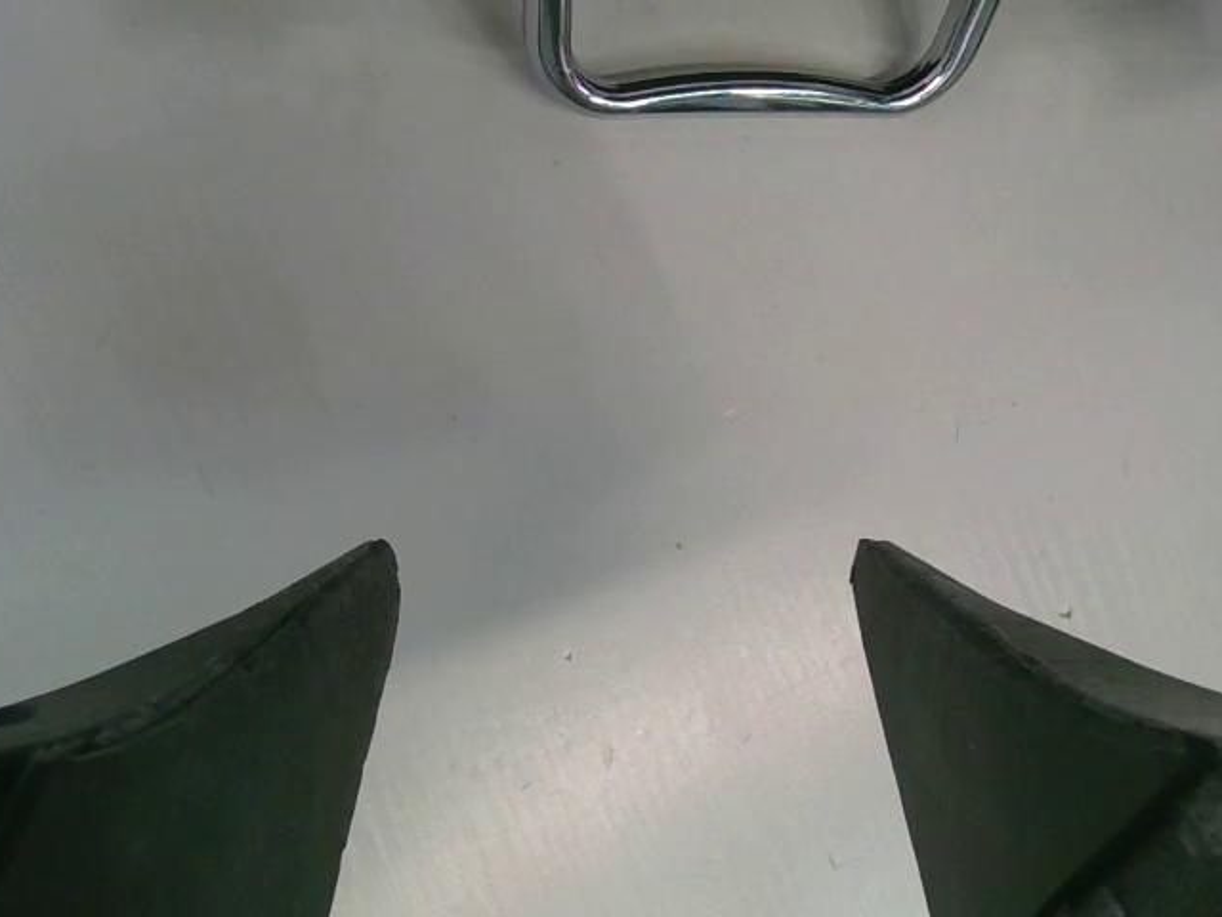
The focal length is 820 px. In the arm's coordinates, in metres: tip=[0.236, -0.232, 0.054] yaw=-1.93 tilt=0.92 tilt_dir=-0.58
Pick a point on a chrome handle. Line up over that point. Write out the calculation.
Chrome handle: at (705, 90)
Spot straight below the gripper: (572, 537)
Gap right in the image ~ 0.032 m
Gap up in the image ~ 0.108 m
Image right, in the arm's axes = (cos(yaw), sin(yaw)) = (cos(-1.93), sin(-1.93)) = (-0.352, -0.936)
Image up, in the arm's axes = (-sin(yaw), cos(yaw)) = (0.936, -0.352)
Move = gap right * image right + gap up * image up = 0.032 * (-0.352, -0.936) + 0.108 * (0.936, -0.352) = (0.090, -0.068) m
Goal = tip + move = (0.236, -0.232) + (0.090, -0.068) = (0.326, -0.300) m
Length of the move = sqrt(0.090**2 + (-0.068)**2) = 0.113 m
Lined up before the move (within 0.02 m)? 0.113 >= 0.02, so no
